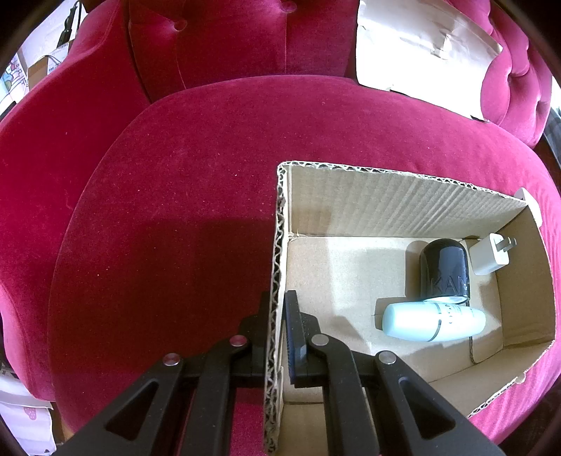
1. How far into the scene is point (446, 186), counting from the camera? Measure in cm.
About 10.5 centimetres from the camera.
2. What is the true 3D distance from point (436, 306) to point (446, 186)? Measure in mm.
Roughly 79 millimetres.
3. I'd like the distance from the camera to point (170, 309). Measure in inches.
I'd say 5.8 inches.
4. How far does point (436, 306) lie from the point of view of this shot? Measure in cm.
Close to 10.9 centimetres.
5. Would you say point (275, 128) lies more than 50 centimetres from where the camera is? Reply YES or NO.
NO
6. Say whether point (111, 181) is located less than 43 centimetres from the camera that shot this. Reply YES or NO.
YES
